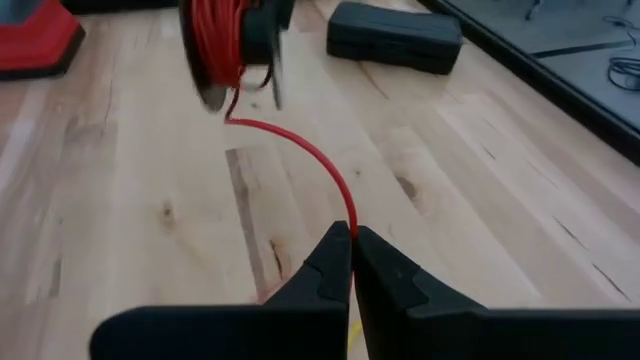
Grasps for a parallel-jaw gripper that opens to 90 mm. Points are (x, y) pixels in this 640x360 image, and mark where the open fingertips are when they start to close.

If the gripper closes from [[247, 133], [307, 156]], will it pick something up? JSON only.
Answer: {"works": false, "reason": "slips"}

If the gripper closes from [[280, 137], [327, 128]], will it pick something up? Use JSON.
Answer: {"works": false, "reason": "finger_hits_object"}

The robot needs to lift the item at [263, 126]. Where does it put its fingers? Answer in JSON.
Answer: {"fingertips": [[304, 172], [334, 154]]}

